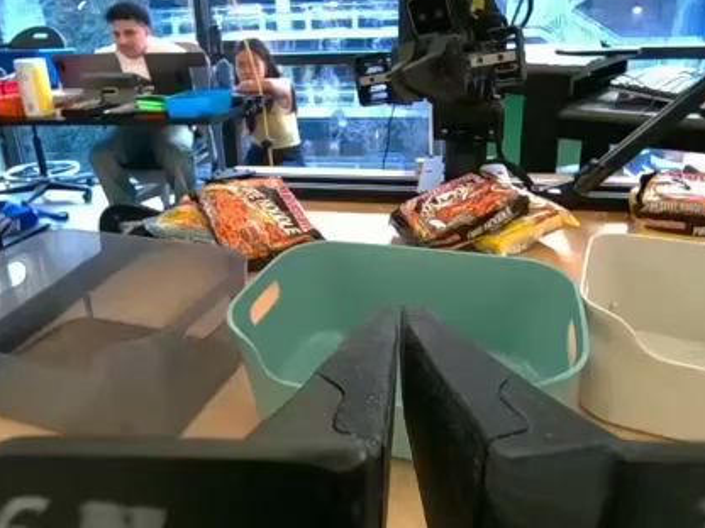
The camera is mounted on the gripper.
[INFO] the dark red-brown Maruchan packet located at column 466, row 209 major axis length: 13.2cm.
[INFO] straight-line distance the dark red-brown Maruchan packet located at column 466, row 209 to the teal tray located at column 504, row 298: 19.3cm.
